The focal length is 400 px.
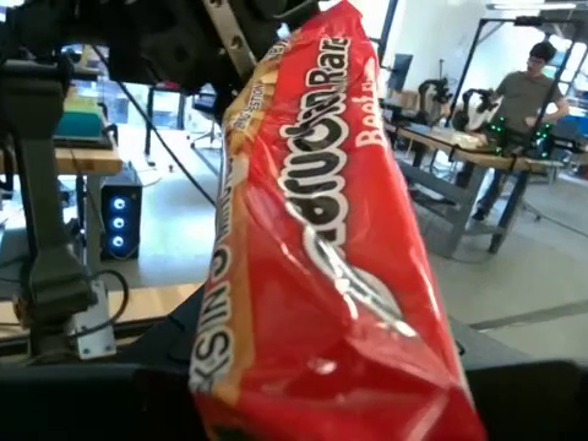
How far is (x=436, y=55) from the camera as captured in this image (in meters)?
4.44

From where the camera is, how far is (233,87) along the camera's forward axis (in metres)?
0.20

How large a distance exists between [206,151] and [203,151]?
1.10 inches

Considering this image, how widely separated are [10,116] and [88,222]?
52.04 inches

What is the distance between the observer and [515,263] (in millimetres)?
3391

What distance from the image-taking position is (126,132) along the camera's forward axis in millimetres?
4056

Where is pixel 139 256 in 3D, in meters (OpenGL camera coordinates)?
(-0.977, -0.227, -2.441)

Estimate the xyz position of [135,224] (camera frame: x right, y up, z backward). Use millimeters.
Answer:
(-975, -26, -2379)

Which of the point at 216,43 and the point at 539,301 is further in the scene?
the point at 539,301

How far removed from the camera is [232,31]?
0.18m

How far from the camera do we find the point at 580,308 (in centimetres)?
289.7

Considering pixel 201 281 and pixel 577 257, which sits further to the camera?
pixel 577 257

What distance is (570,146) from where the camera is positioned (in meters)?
3.84

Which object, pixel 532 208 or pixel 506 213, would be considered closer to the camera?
pixel 506 213

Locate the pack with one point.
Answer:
(327,233)

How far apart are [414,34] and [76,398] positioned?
4.96 m

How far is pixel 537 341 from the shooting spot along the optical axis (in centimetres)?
243.5

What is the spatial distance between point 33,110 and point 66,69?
6.3 centimetres
